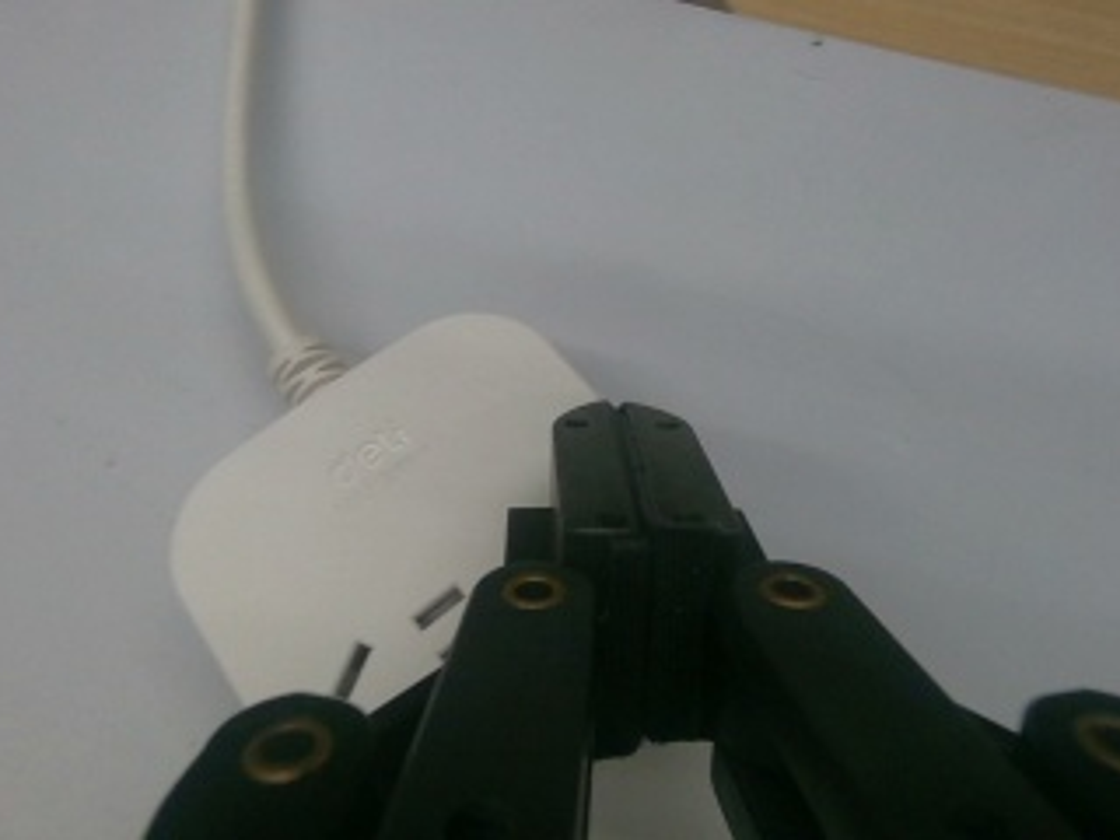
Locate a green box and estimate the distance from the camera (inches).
Green box not visible

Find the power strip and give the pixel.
[348, 509]

